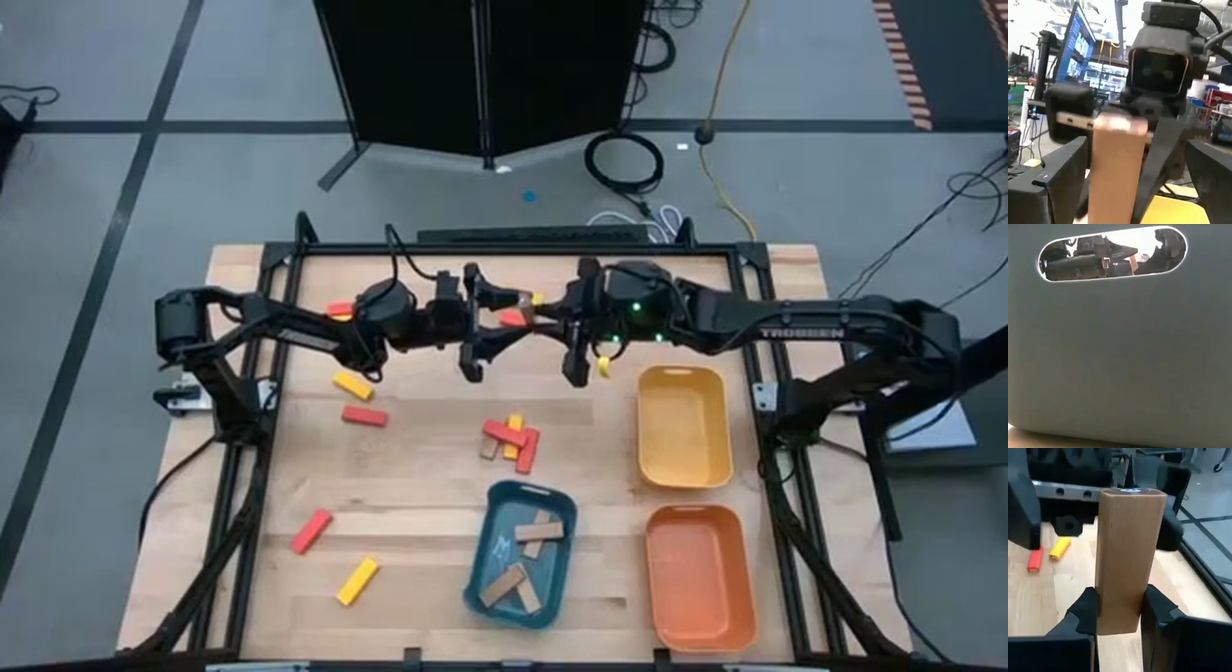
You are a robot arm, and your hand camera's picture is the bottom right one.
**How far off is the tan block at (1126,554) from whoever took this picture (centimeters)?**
Approximately 9.1 cm

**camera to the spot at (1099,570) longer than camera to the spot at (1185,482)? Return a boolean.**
False

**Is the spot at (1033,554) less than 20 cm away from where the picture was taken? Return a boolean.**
False

